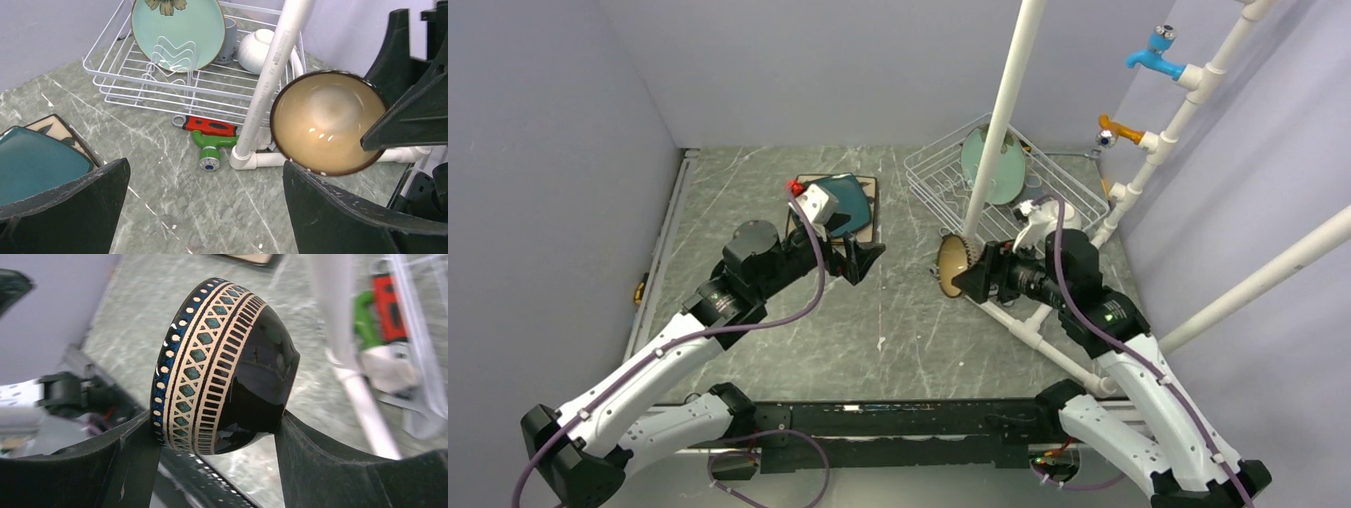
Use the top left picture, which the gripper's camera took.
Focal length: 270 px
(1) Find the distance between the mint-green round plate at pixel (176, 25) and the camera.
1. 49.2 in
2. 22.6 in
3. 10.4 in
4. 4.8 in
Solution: 2
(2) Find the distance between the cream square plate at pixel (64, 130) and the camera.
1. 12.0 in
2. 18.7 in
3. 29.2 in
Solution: 2
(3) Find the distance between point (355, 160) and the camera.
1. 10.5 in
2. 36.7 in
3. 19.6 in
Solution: 1
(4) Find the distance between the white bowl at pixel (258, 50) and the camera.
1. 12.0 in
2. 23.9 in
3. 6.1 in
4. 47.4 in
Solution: 2
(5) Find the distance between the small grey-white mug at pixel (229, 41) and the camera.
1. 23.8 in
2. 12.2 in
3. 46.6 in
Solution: 1
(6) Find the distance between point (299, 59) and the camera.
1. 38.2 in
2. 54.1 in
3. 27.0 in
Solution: 3
